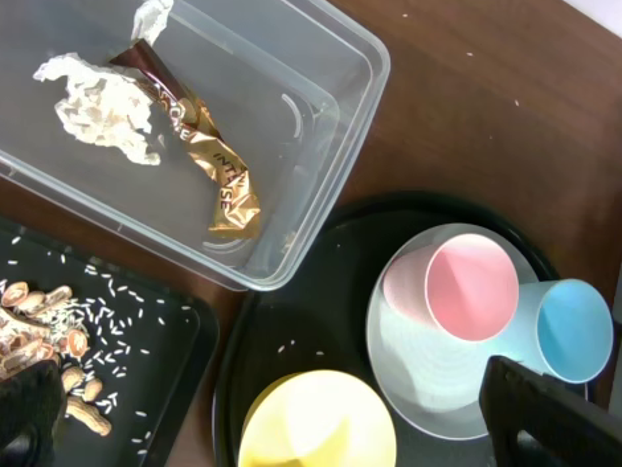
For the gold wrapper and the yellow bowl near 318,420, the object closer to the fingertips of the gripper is the gold wrapper.
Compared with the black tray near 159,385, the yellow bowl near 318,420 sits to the right in the photo.
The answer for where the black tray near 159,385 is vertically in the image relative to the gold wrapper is down.
